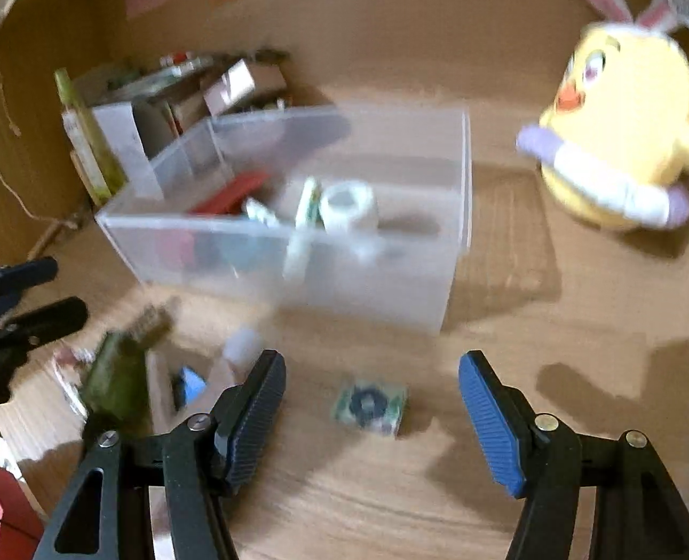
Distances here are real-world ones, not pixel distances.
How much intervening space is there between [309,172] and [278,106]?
0.097 meters

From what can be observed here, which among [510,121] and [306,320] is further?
[510,121]

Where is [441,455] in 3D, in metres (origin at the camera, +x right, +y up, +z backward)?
(0.046, -0.086, -0.139)

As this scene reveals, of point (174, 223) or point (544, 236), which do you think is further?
point (544, 236)

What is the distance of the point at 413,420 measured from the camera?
154mm

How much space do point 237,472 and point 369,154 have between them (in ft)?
0.866

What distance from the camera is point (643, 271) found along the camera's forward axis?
0.180m

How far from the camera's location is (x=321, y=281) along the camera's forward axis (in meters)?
0.178

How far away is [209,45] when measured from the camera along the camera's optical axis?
13.04 inches

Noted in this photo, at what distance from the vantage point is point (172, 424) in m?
0.149

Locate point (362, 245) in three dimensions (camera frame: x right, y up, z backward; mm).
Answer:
(8, 15, -144)

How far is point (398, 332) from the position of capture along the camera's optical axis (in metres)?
0.190

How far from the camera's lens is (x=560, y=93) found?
191mm

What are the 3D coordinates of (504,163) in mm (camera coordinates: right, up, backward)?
(164, 122, -298)

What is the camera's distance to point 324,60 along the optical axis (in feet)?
1.042

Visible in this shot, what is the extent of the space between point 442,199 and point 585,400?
196 mm

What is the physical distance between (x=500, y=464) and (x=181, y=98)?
1.348 feet

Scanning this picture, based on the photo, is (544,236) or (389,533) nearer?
(389,533)

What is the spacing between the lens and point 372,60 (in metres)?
0.301

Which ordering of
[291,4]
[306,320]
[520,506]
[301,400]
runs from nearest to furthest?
1. [520,506]
2. [301,400]
3. [306,320]
4. [291,4]

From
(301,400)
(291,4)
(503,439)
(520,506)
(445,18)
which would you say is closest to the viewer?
(503,439)

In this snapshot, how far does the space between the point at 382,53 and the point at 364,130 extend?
0.409ft

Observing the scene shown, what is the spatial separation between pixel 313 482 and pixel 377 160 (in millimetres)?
249
